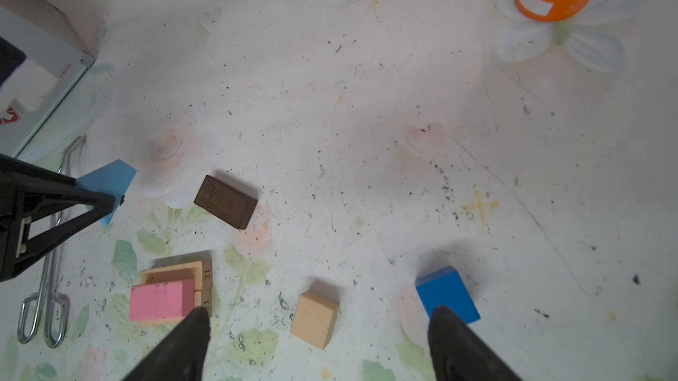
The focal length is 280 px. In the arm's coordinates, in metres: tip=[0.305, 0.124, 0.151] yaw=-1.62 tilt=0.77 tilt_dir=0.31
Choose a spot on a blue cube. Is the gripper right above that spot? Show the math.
Blue cube: at (440, 287)
Where the gripper would land: (373, 273)
Error right in the image ≈ 0.049 m
Error up in the image ≈ -0.004 m
Image right, in the arm's axes = (cos(yaw), sin(yaw)) = (cos(-1.62), sin(-1.62)) = (-0.049, -0.999)
Image up, in the arm's axes = (-sin(yaw), cos(yaw)) = (0.999, -0.049)
Move = error right × image right + error up × image up = 0.049 × (-0.049, -0.999) + (-0.004) × (0.999, -0.049) = (-0.006, -0.049) m
Target = tip + move = (0.305, 0.124) + (-0.006, -0.049) = (0.299, 0.075) m
Distance to move = √((-0.006)² + (-0.049)²) = 0.049 m
Lined up (within 0.02 m)? 0.049 ≥ 0.02, so no
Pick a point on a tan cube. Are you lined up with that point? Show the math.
Tan cube: at (317, 309)
Where the gripper would land: (373, 273)
Error right in the image ≈ -0.041 m
Error up in the image ≈ -0.023 m
Image right, in the arm's axes = (cos(yaw), sin(yaw)) = (cos(-1.62), sin(-1.62)) = (-0.049, -0.999)
Image up, in the arm's axes = (-sin(yaw), cos(yaw)) = (0.999, -0.049)
Move = error right × image right + error up × image up = -0.041 × (-0.049, -0.999) + (-0.023) × (0.999, -0.049) = (-0.021, 0.042) m
Target = tip + move = (0.305, 0.124) + (-0.021, 0.042) = (0.284, 0.166) m
Distance to move = √((-0.021)² + 0.042²) = 0.047 m
Lined up (within 0.02 m)? 0.047 ≥ 0.02, so no
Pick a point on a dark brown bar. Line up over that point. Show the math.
Dark brown bar: at (219, 197)
Where the gripper would land: (373, 273)
Error right in the image ≈ -0.143 m
Error up in the image ≈ 0.064 m
Image right, in the arm's axes = (cos(yaw), sin(yaw)) = (cos(-1.62), sin(-1.62)) = (-0.049, -0.999)
Image up, in the arm's axes = (-sin(yaw), cos(yaw)) = (0.999, -0.049)
Move = error right × image right + error up × image up = -0.143 × (-0.049, -0.999) + 0.064 × (0.999, -0.049) = (0.071, 0.140) m
Target = tip + move = (0.305, 0.124) + (0.071, 0.140) = (0.376, 0.264) m
Distance to move = √(0.071² + 0.140²) = 0.157 m
Lined up before moving (within 0.02 m)? 0.157 ≥ 0.02, so no
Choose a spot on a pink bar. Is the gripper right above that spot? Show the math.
Pink bar: at (159, 301)
Where the gripper would land: (373, 273)
Error right in the image ≈ -0.186 m
Error up in the image ≈ -0.023 m
Image right, in the arm's axes = (cos(yaw), sin(yaw)) = (cos(-1.62), sin(-1.62)) = (-0.049, -0.999)
Image up, in the arm's axes = (-sin(yaw), cos(yaw)) = (0.999, -0.049)
Move = error right × image right + error up × image up = -0.186 × (-0.049, -0.999) + (-0.023) × (0.999, -0.049) = (-0.014, 0.187) m
Target = tip + move = (0.305, 0.124) + (-0.014, 0.187) = (0.291, 0.311) m
Distance to move = √((-0.014)² + 0.187²) = 0.188 m
Lined up (within 0.02 m)? 0.188 ≥ 0.02, so no
